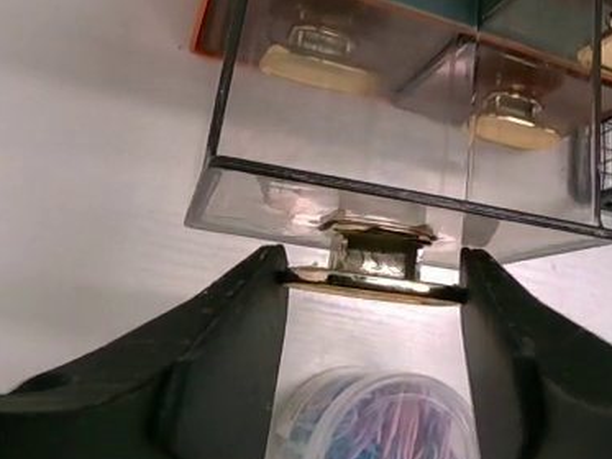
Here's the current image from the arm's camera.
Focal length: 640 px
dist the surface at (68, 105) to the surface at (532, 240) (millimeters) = 174
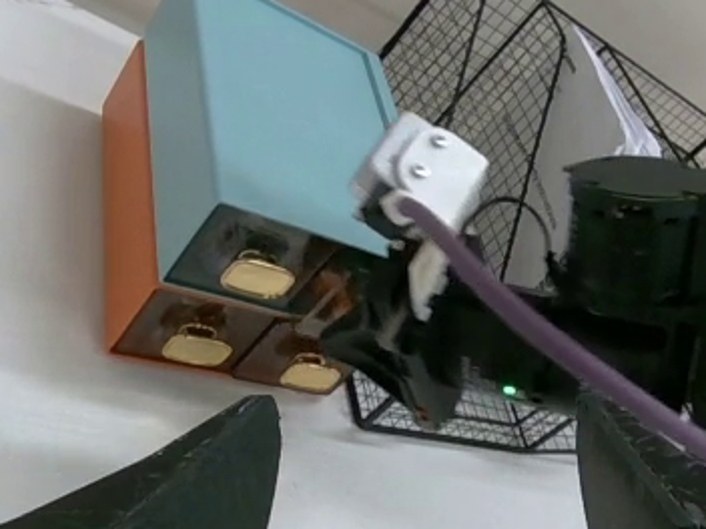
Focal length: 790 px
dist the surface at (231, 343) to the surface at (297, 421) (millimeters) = 84
